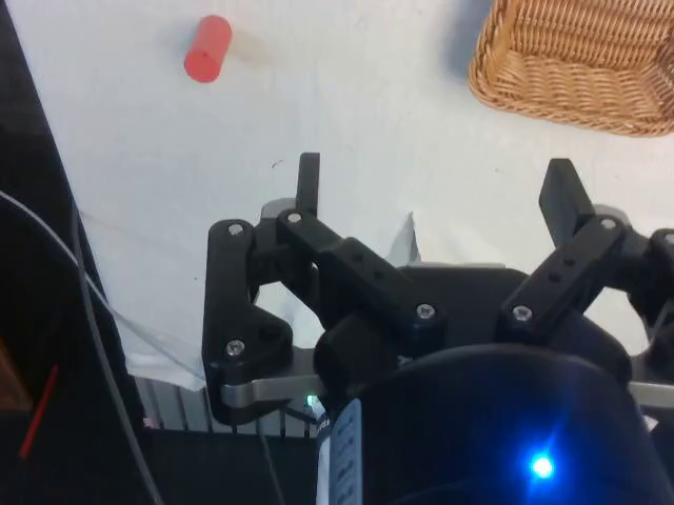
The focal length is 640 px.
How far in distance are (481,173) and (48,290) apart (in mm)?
945

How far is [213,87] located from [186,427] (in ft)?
2.173

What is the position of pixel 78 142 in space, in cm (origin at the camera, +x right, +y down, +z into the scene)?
(-26.3, -12.3, 65.2)

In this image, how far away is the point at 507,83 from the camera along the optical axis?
52.5 cm

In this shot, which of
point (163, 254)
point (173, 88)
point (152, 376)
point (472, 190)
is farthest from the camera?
point (152, 376)

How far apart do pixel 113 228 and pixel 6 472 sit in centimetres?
55.1

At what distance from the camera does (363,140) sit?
63.2 centimetres

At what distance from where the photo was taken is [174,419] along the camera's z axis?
1.055m

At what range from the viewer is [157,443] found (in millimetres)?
1073

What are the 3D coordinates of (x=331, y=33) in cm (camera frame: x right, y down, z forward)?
(-0.7, -19.8, 55.3)

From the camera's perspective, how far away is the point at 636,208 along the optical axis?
68.0 cm

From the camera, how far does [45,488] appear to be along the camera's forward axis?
1.022m

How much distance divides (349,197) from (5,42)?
1.086 meters

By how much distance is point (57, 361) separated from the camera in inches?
46.02

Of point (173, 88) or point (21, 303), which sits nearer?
point (173, 88)

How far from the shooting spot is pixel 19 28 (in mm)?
563

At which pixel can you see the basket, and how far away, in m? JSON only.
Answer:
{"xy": [548, 74], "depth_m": 0.541}

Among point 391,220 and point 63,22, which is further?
point 391,220
